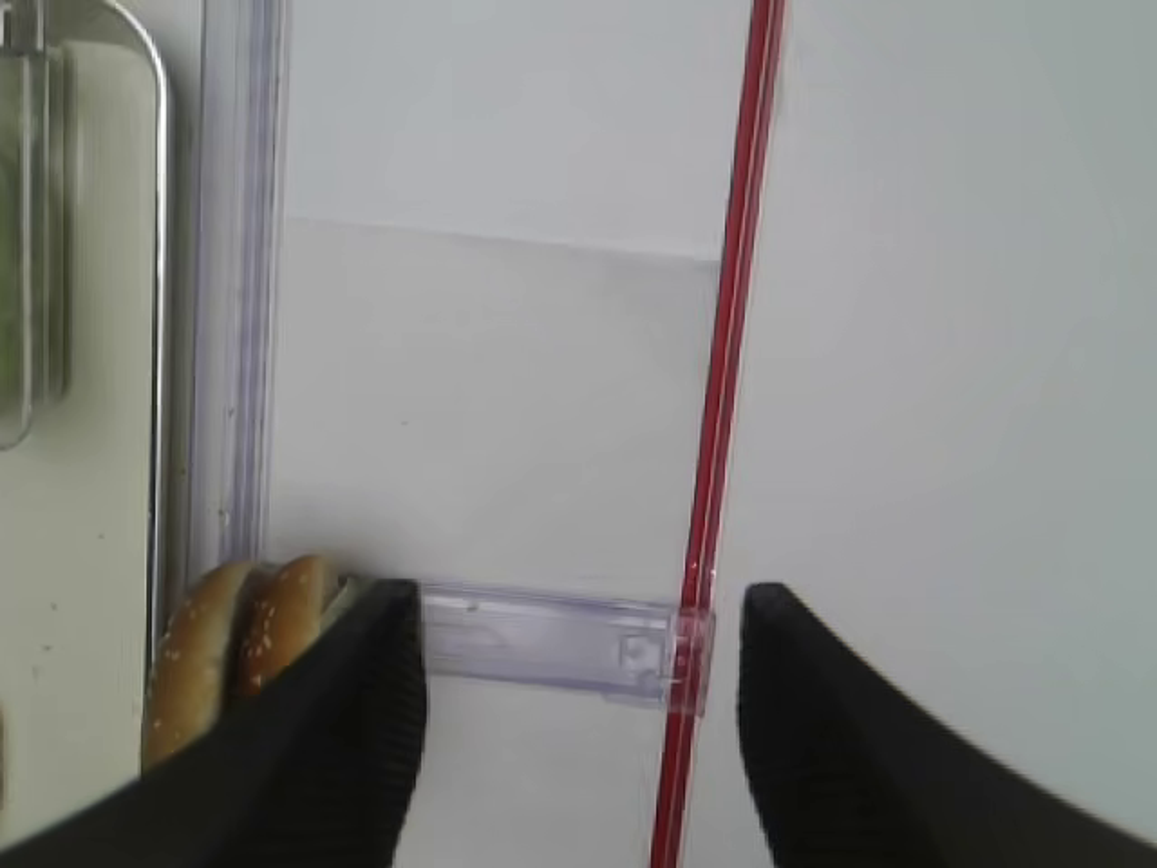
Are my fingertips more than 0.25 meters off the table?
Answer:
no
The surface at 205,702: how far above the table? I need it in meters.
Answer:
0.083
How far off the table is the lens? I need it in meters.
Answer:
0.307
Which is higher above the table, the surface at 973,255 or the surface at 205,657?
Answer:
surface at 205,657
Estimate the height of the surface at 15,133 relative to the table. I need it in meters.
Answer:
0.032
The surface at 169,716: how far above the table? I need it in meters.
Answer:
0.084
